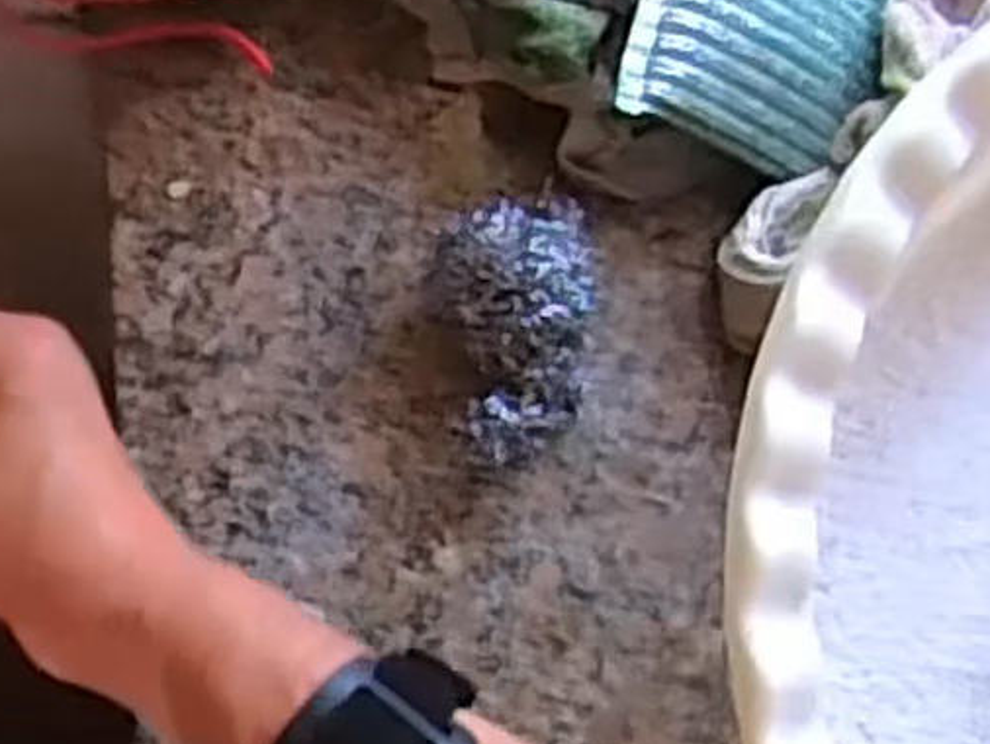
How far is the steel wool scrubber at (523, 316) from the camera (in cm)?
48.5
